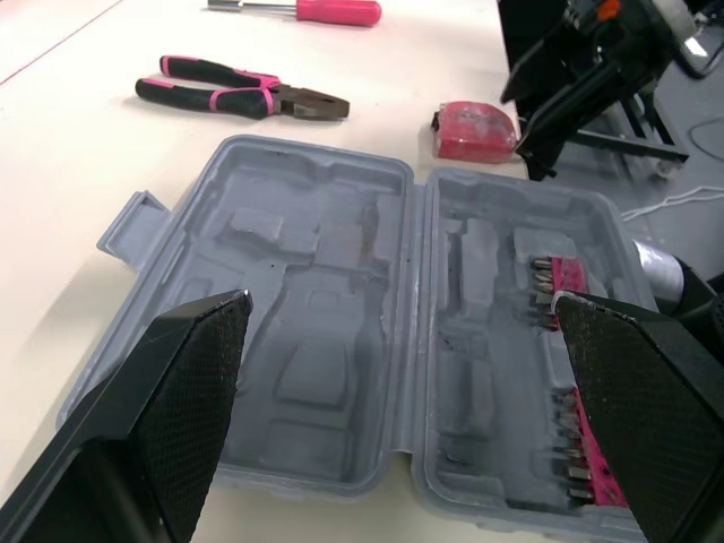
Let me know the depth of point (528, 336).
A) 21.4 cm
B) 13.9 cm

A)

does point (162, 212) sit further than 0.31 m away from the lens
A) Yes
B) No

B)

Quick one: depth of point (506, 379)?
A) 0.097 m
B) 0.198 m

B)

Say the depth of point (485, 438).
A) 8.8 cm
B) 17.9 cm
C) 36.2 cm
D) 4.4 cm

B)

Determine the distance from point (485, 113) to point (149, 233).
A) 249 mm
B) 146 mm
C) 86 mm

A)

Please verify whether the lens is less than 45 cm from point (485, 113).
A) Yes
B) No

A)

